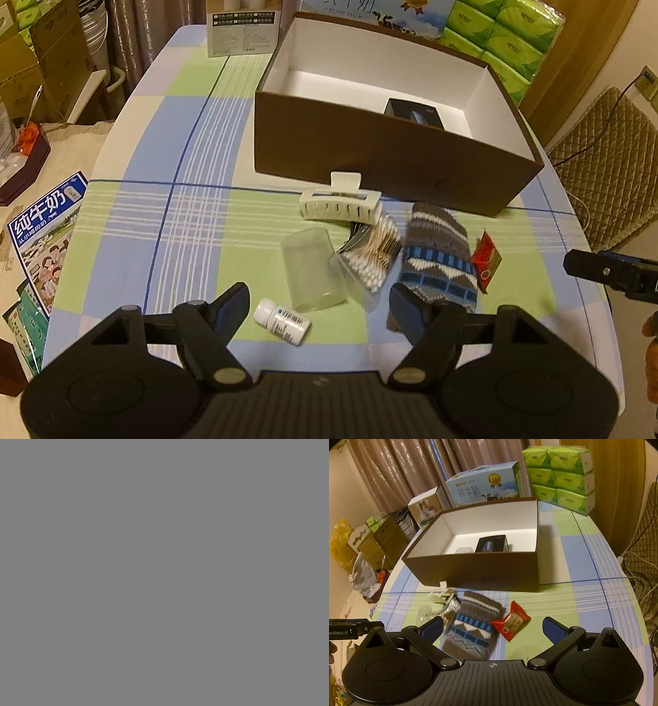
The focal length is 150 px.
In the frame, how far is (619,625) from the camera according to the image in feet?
0.731

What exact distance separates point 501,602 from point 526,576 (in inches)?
3.44

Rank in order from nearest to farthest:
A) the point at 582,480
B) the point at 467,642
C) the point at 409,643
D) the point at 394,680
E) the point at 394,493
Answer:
the point at 394,680 → the point at 409,643 → the point at 467,642 → the point at 582,480 → the point at 394,493

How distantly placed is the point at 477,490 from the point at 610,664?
596 mm

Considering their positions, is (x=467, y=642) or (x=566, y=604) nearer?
(x=467, y=642)

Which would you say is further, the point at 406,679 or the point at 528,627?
the point at 528,627

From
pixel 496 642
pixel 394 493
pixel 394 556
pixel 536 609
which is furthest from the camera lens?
pixel 394 493

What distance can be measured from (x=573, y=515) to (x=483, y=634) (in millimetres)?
502

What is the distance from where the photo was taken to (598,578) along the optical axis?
30.2 cm

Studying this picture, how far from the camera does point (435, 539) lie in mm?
483

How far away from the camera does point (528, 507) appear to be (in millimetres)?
410

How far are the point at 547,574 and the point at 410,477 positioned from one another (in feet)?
5.229

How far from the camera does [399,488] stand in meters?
1.179

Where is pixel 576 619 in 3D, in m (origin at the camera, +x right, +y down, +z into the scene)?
(0.165, 0.077, 0.265)

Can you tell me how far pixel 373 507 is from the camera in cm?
132.3

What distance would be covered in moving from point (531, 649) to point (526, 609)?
0.287ft

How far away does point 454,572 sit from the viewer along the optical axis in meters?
0.343

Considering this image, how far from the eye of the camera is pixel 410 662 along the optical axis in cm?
5.1

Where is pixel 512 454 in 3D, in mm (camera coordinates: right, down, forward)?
(169, -1125, 1017)

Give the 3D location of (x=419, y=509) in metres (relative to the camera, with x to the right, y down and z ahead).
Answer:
(-0.298, -0.290, 0.520)

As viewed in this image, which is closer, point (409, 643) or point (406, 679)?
point (406, 679)

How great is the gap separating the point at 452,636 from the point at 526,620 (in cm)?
14.8

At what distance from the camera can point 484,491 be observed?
0.493 metres
